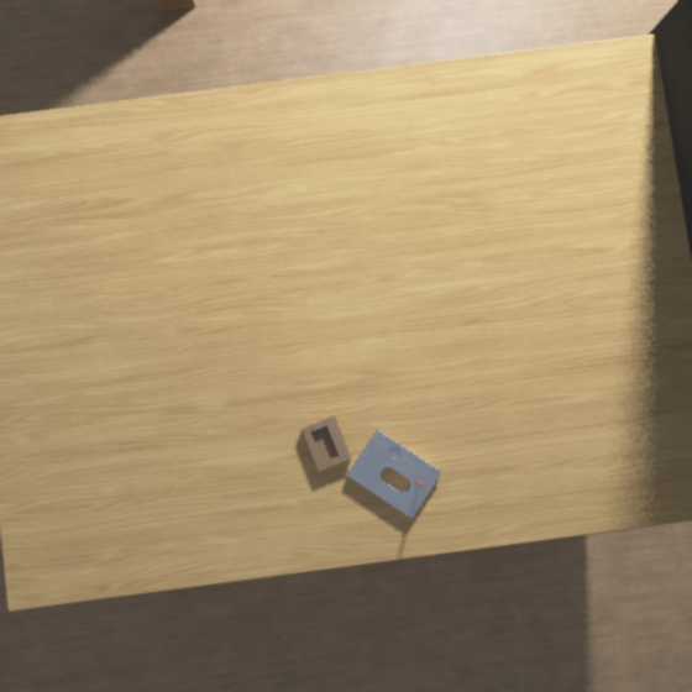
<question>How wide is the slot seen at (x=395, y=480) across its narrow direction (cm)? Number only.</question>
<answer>3</answer>
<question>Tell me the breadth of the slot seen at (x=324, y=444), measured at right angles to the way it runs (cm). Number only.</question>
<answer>3</answer>
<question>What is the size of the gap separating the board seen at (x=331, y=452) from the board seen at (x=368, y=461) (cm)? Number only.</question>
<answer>1</answer>
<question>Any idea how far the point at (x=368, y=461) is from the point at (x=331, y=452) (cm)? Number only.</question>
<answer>6</answer>
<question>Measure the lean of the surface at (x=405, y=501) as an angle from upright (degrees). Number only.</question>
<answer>90</answer>
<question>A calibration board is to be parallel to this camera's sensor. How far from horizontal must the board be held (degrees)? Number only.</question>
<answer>3</answer>
